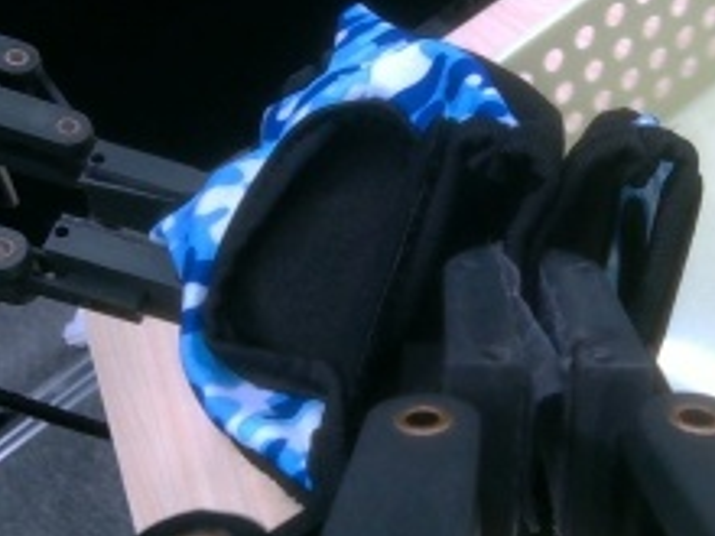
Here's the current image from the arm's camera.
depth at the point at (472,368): 2.9 inches
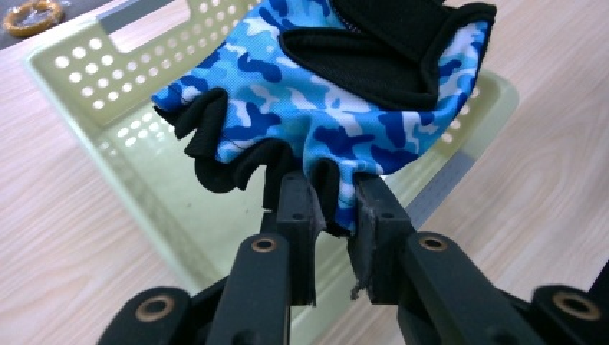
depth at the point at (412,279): 2.5 inches
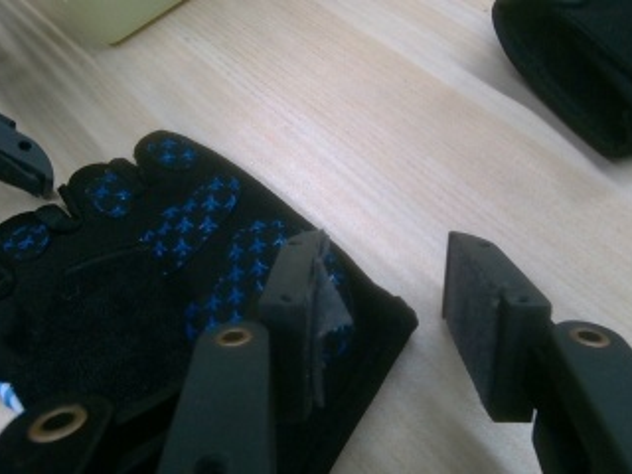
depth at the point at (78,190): 5.4 inches
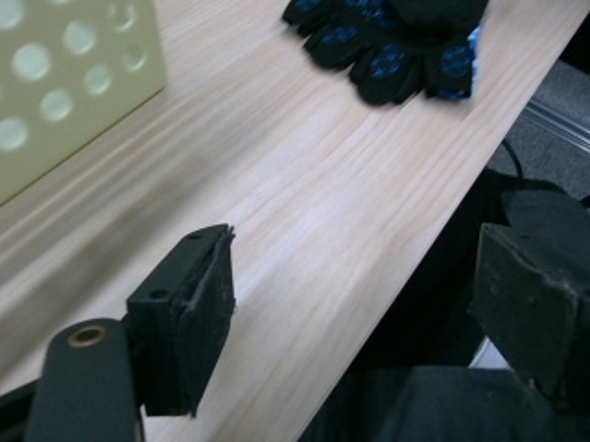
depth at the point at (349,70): 6.9 inches
